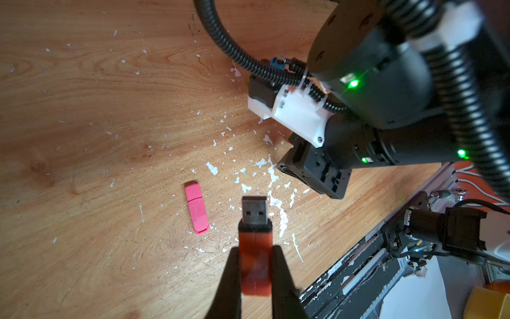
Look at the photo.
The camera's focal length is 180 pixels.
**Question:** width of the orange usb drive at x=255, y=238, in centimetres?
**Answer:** ~1.5 centimetres

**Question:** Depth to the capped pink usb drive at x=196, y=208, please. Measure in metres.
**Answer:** ~0.225 metres

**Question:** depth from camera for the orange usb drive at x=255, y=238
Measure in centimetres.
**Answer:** ~8.1 centimetres

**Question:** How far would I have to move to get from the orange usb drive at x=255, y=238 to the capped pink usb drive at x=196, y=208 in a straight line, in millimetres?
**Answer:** ~166 millimetres

